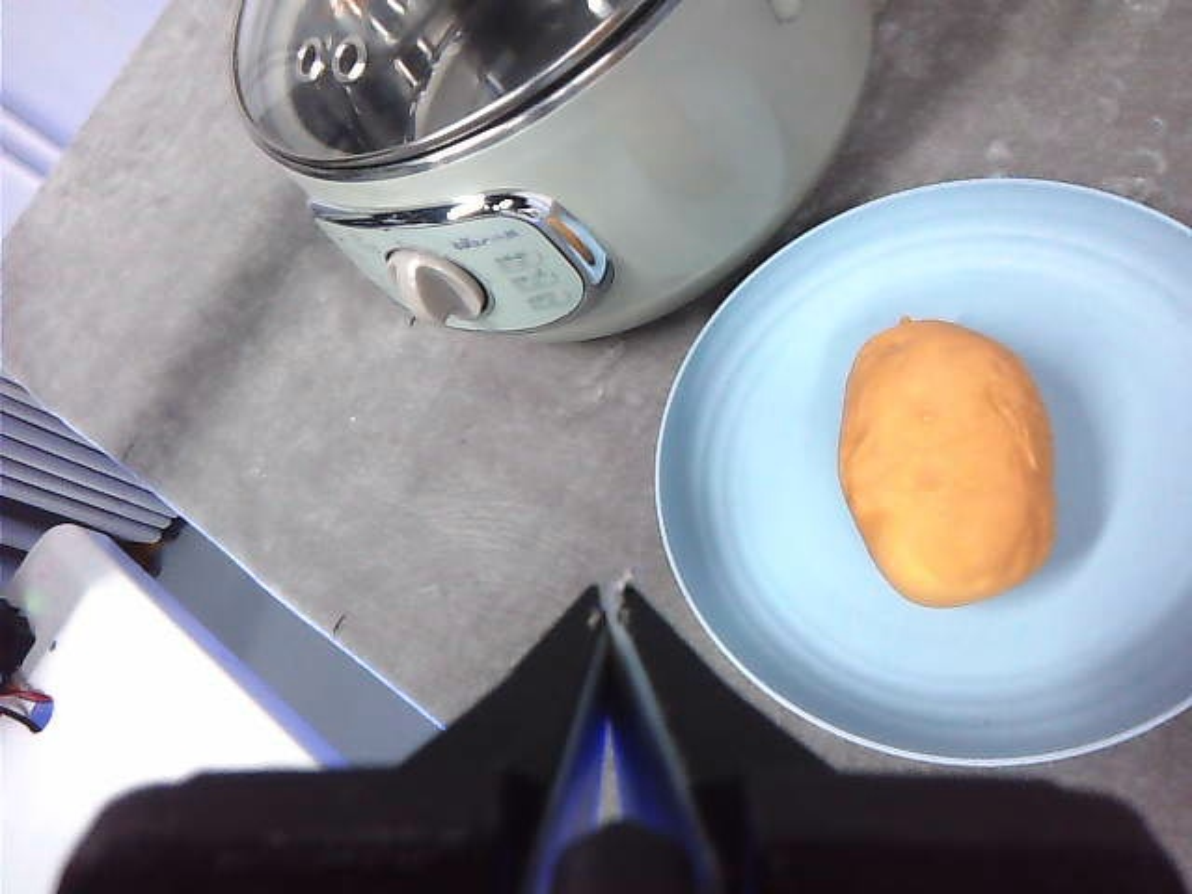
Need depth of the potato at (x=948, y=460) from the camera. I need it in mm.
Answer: 237 millimeters.
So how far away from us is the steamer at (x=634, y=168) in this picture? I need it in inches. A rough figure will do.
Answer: 11 inches.
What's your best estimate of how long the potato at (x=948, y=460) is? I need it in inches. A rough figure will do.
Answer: 3 inches.
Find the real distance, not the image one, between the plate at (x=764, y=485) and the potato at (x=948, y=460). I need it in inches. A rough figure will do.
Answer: 3 inches.
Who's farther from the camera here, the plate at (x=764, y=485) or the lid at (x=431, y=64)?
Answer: The lid.
